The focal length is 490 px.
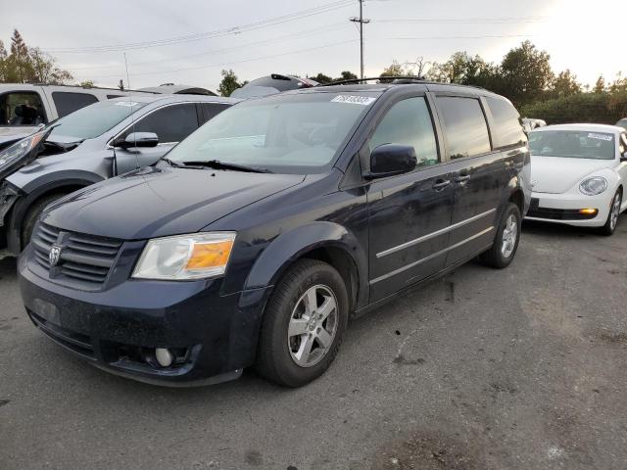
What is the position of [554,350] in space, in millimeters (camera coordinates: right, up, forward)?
(1636, -783, 3324)

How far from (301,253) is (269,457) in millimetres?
996

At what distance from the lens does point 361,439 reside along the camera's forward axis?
92.9 inches

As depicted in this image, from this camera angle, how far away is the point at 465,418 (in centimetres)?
254

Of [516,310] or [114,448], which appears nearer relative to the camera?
[114,448]

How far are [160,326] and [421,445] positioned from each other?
53.1 inches

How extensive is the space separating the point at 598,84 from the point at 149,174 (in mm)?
56136

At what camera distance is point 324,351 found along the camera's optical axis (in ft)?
9.41

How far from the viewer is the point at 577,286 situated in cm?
464

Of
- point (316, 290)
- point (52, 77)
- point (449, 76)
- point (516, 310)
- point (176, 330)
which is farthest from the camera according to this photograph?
point (449, 76)

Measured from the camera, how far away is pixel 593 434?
7.97 ft

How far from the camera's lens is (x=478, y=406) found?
2.65m

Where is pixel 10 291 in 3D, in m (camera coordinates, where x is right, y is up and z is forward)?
(-2.65, -0.49, 4.27)

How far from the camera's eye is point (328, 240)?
2.73m

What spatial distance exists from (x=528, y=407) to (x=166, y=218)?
2157mm

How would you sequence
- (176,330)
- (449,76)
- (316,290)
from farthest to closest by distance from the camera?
(449,76)
(316,290)
(176,330)

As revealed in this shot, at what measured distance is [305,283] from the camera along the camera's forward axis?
2617 millimetres

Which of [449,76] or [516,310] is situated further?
[449,76]

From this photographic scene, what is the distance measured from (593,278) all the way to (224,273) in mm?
4112

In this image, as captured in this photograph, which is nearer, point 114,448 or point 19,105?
point 114,448

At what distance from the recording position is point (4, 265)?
16.5 ft

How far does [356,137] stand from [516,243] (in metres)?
2.97

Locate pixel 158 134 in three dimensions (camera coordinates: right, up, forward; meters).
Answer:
(-1.79, 1.16, 5.64)
